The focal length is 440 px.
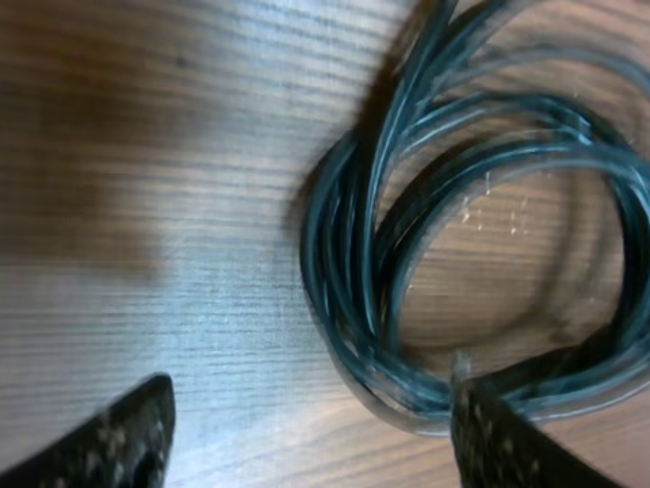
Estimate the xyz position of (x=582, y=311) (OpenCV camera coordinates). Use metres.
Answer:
(0.101, 0.026, 0.172)

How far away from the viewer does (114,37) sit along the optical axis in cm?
8.8

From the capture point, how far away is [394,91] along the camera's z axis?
11.0 centimetres

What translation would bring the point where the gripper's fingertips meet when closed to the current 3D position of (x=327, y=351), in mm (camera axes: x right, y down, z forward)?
(3, 0, 44)

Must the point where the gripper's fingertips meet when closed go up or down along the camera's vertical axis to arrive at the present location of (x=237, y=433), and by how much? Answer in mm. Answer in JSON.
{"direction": "down", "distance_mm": 28}

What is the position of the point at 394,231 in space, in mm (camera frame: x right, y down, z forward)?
(20, -4, 128)

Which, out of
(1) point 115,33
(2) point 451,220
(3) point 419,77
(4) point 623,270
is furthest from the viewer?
(4) point 623,270

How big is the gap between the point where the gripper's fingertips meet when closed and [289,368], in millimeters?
44

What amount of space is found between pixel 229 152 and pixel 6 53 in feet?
0.153

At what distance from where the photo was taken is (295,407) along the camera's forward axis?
146mm

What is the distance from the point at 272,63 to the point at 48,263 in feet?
0.230

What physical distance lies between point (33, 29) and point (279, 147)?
0.054m

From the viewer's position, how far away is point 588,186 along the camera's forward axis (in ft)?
0.476

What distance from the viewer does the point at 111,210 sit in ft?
0.333

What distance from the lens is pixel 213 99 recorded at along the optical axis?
0.323 feet

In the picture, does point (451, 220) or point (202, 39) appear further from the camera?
point (451, 220)

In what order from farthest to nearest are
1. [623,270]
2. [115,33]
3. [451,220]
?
[623,270]
[451,220]
[115,33]

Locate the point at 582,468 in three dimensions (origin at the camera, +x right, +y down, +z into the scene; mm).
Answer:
(35, 31, 60)

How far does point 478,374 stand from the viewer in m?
0.168

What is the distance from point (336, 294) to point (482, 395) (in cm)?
5.3

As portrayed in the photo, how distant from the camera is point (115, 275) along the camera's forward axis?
0.108 m

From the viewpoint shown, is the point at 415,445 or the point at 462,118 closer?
the point at 462,118

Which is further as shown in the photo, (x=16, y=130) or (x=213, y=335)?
(x=213, y=335)

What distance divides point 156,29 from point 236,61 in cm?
1.7

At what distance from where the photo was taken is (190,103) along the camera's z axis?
9.7 cm

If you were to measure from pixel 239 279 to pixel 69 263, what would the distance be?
0.041 metres

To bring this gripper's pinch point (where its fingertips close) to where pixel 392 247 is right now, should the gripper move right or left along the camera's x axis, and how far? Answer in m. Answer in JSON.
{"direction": "right", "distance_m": 0.022}
